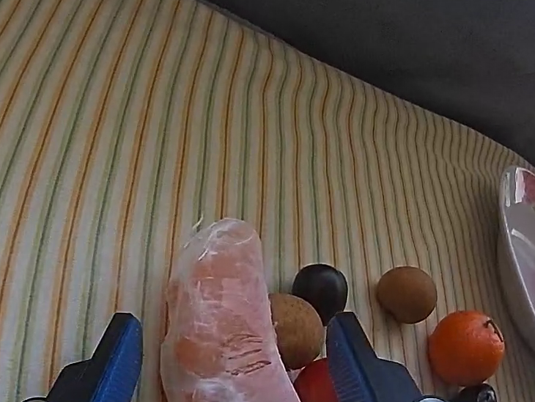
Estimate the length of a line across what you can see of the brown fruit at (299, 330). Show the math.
Physical size: about 2.4 cm
Edge pixels: (292, 295), (306, 365)
Size in the image = sqrt((306 - 292)^2 + (365 - 295)^2) = 71 px
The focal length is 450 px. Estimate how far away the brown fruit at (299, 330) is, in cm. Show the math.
Depth = focal length * physical size / size in the image = 450 * 2.4 / 71 = 15.2 cm
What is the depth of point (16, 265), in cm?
12.5
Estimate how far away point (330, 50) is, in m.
0.262
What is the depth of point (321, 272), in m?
0.162
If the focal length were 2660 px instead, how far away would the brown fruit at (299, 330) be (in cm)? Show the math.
Depth = focal length * physical size / size in the image = 2660 * 2.4 / 71 = 89.9 cm
